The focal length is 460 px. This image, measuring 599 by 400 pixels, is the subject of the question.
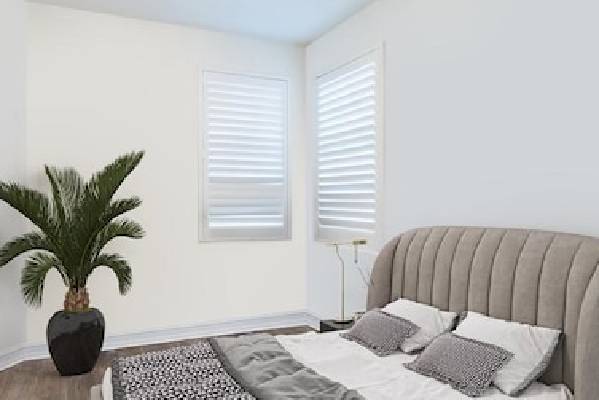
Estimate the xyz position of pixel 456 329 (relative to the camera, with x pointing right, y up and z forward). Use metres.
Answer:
(0.83, -0.70, 2.63)

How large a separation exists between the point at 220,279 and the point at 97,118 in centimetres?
195

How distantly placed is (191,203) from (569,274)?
10.1 feet

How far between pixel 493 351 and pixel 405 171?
1653 mm

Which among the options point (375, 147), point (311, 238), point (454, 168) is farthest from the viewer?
point (311, 238)

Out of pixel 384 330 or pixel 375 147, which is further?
pixel 375 147

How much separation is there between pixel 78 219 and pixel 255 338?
1.70 metres

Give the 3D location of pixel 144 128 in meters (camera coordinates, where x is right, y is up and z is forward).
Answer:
(-1.47, 0.67, 4.11)

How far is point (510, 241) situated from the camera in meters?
2.70

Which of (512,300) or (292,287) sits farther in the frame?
(292,287)

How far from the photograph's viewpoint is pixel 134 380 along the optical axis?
2056 millimetres

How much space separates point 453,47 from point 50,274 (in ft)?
11.8

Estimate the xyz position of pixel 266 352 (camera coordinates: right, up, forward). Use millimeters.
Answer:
(-187, -806, 2412)

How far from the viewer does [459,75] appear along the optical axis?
125 inches

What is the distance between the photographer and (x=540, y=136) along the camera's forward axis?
8.95 ft

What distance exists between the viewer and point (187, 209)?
171 inches

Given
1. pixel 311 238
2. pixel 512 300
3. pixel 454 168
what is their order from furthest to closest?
1. pixel 311 238
2. pixel 454 168
3. pixel 512 300

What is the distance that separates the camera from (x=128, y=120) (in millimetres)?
4027

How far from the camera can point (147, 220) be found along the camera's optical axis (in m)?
4.12

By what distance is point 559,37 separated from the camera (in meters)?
2.62

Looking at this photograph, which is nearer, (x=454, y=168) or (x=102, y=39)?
(x=454, y=168)

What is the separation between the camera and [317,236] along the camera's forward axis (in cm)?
480

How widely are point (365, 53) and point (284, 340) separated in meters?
2.54
